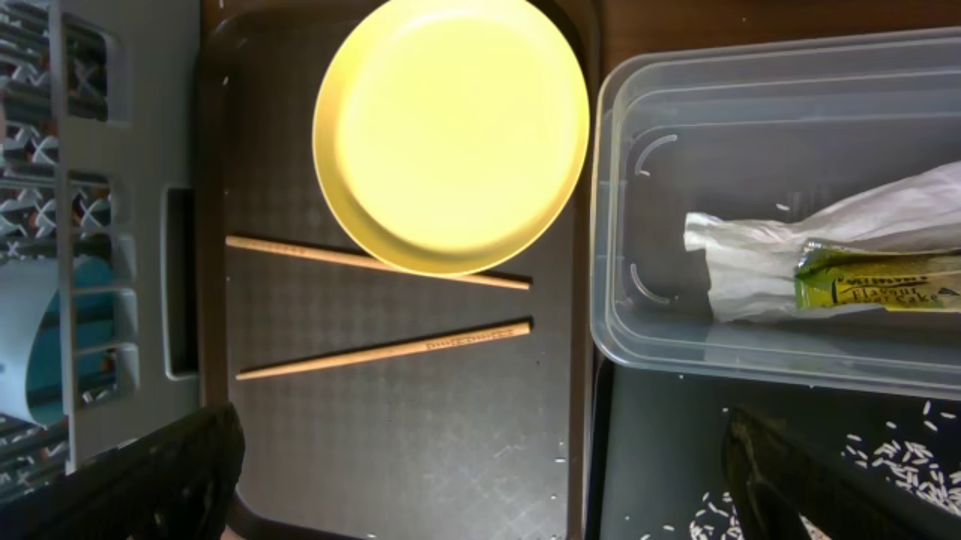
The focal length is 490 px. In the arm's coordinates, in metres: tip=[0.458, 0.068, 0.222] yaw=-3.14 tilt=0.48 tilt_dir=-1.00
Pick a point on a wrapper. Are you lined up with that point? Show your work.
Wrapper: pixel (841, 257)
Where the gripper would land: (572, 313)
Offset right in the picture ≈ 0.138 m
Offset up in the picture ≈ 0.037 m
Picture right, in the arm's axes = (cos(yaw), sin(yaw)) = (cos(-3.14), sin(-3.14)) = (-1.000, -0.002)
Picture up, in the arm's axes = (-sin(yaw), cos(yaw)) = (0.002, -1.000)
Move = offset right × picture right + offset up × picture up = 0.138 × (-1.000, -0.002) + 0.037 × (0.002, -1.000) = (-0.138, -0.037) m
Goal = tip + move = (0.458, 0.068) + (-0.138, -0.037) = (0.320, 0.031) m
Distance to move = √((-0.138)² + (-0.037)²) = 0.143 m
Lined up (within 0.02 m)? 0.143 ≥ 0.02, so no
